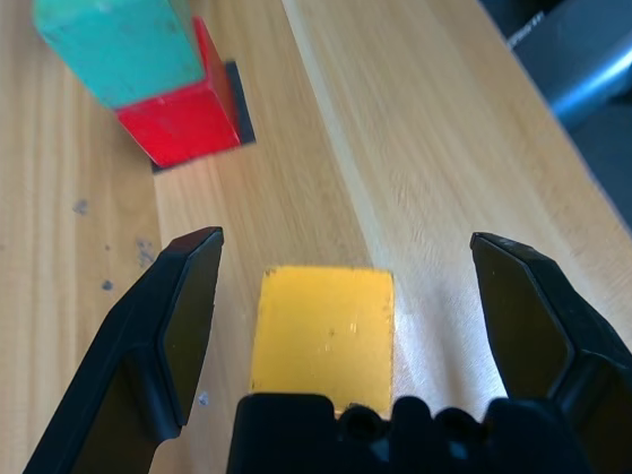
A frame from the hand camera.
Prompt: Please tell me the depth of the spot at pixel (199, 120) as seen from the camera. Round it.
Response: The range from the camera to the spot at pixel (199, 120) is 0.19 m.

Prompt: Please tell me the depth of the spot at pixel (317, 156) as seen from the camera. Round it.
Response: The range from the camera to the spot at pixel (317, 156) is 0.21 m.

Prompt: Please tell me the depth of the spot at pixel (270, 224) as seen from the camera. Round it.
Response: The range from the camera to the spot at pixel (270, 224) is 0.20 m.

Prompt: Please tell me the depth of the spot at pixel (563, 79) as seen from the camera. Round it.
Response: The range from the camera to the spot at pixel (563, 79) is 0.37 m.

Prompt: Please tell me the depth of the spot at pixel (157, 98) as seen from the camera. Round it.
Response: The range from the camera to the spot at pixel (157, 98) is 0.17 m.

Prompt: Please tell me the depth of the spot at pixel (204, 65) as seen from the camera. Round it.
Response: The range from the camera to the spot at pixel (204, 65) is 0.17 m.

